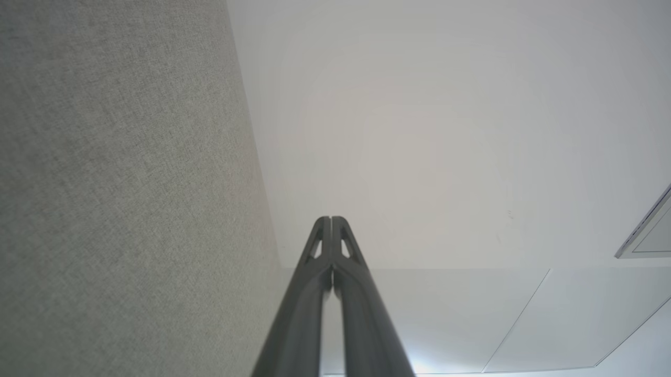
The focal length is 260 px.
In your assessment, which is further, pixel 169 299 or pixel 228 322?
pixel 228 322

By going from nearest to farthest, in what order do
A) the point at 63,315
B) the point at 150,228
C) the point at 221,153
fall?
the point at 63,315 < the point at 150,228 < the point at 221,153

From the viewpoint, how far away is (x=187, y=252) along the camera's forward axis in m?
0.210

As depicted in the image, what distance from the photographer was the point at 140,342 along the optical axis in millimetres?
163

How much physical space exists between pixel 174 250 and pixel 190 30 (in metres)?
0.191

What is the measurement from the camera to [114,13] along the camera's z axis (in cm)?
14.6

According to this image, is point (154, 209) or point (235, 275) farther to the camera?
point (235, 275)

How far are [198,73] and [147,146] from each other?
10.1cm

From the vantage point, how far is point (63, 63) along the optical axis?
0.118 m

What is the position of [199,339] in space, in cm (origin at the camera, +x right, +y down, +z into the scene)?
(-12.2, 14.3, 22.4)

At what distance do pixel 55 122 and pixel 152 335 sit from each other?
0.148 metres

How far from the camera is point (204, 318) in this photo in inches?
9.11

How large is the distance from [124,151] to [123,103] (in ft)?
0.095

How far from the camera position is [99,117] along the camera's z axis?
0.137 metres

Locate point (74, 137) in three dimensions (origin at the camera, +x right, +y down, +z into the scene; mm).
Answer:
(-132, -21, 124)

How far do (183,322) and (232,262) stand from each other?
0.276 feet

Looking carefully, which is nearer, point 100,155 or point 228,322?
point 100,155

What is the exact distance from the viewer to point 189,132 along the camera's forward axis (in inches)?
8.58

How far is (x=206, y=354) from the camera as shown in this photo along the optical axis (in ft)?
0.765

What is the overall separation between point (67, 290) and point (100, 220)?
3.8 centimetres

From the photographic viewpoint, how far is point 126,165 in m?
0.155

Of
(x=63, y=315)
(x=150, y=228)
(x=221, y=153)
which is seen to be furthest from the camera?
(x=221, y=153)

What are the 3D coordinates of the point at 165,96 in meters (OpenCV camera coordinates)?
(-0.127, -0.062, 0.189)
